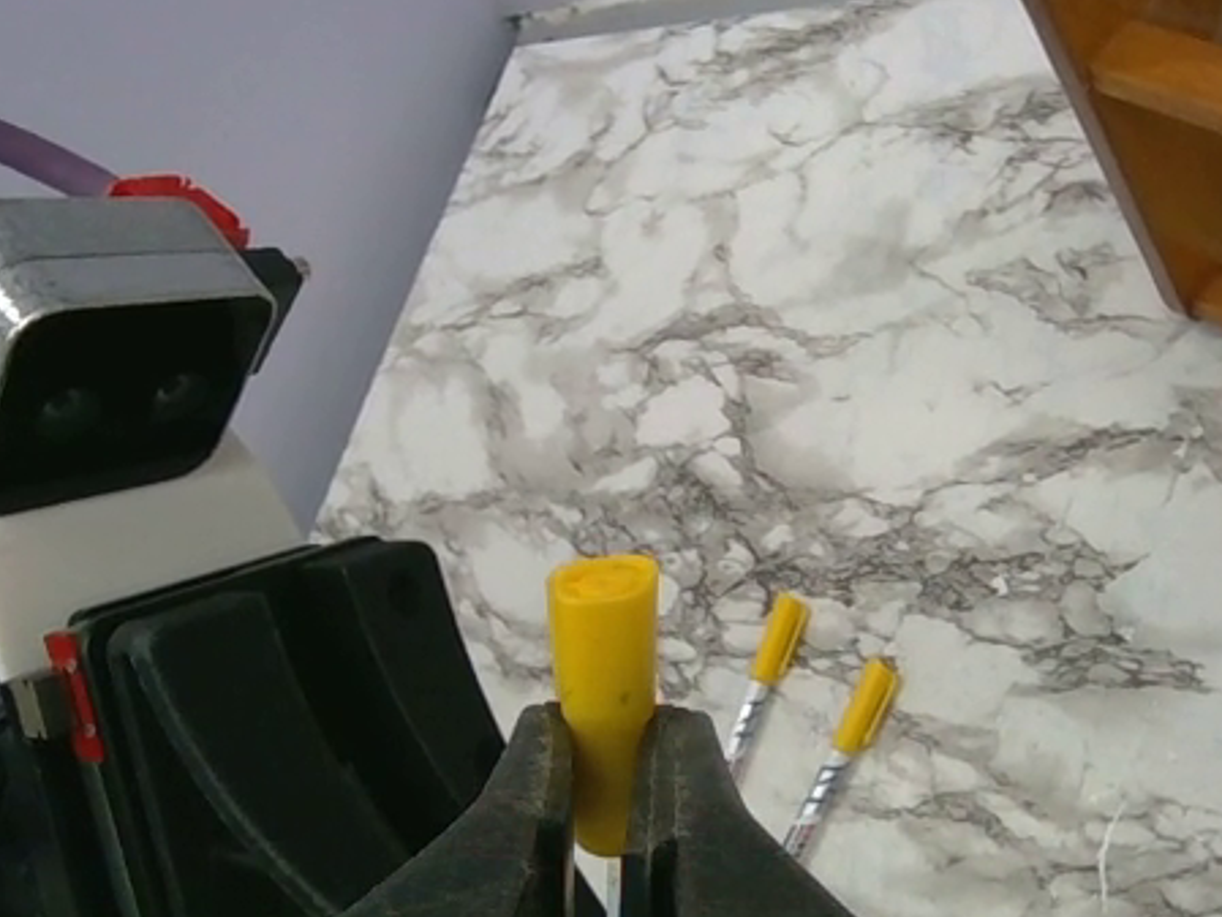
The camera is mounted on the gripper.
depth reading for the yellow cap @ (600, 589)	5.1 inches.
depth reading for the silvery-white pen @ (785, 624)	20.6 inches.
estimated width of the yellow cap @ (600, 589)	0.4 inches.
